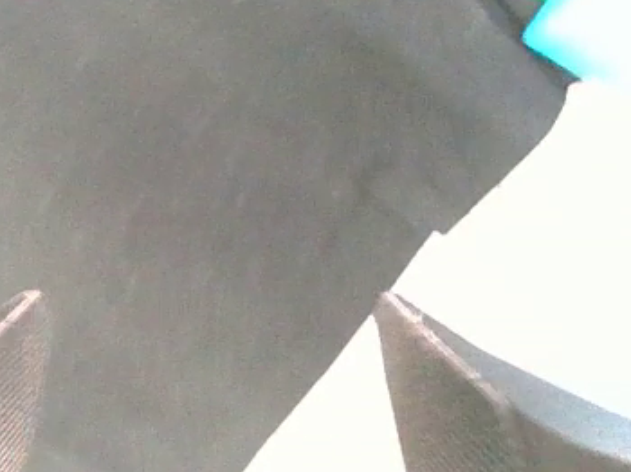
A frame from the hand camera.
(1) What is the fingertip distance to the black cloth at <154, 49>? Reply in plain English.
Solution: Straight-line range from the fingertips to the black cloth at <154, 49>: 14.7cm.
